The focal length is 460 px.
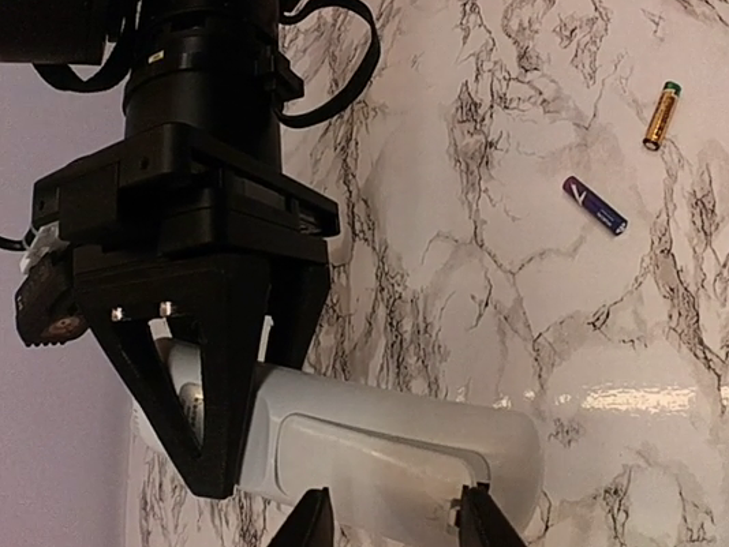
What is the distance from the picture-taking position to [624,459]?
7.24 inches

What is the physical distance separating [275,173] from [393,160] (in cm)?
22.4

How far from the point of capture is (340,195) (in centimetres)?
37.6

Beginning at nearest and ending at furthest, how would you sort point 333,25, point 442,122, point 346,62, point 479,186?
point 479,186
point 442,122
point 346,62
point 333,25

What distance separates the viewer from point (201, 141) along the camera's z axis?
0.103 metres

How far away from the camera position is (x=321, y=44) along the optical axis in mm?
481

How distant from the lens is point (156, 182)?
0.322 feet

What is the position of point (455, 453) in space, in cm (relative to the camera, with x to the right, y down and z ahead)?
(2.3, 4.7, 11.2)

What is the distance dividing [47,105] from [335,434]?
68.4 cm

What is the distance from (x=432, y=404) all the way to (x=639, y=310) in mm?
139

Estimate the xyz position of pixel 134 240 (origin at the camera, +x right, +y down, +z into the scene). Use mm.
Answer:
(-64, -9, 118)

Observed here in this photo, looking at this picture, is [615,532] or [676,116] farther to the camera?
[676,116]

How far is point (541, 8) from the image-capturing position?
0.288 m

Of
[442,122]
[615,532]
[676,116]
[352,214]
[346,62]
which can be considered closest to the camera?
[615,532]

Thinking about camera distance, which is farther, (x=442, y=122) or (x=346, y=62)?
(x=346, y=62)

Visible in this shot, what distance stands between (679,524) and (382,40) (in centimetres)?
44.1

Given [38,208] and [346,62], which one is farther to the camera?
[346,62]

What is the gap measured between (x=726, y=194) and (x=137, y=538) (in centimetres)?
68.6

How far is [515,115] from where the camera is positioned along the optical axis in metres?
0.281

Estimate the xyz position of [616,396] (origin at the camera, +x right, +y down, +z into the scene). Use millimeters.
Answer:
(122, 61, 196)

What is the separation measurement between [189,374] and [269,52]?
4.30 inches

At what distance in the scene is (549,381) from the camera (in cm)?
22.3

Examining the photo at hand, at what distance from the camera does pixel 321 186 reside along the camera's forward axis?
0.397m
